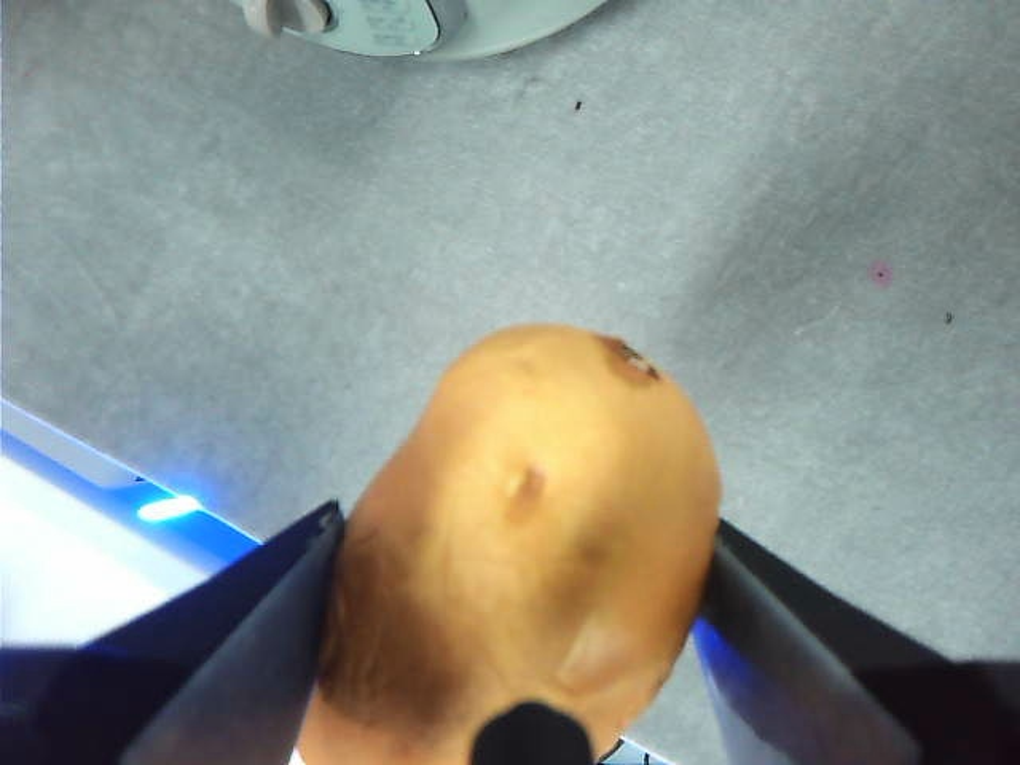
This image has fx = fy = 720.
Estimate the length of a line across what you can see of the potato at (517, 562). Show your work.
True size ≈ 5.5 cm
Opposite edges: (346, 524), (697, 603)
Apparent size = sqrt((697 - 346)^2 + (603 - 524)^2) = 360 px
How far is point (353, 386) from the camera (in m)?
0.353
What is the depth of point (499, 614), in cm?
8.9
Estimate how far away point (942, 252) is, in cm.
33.5
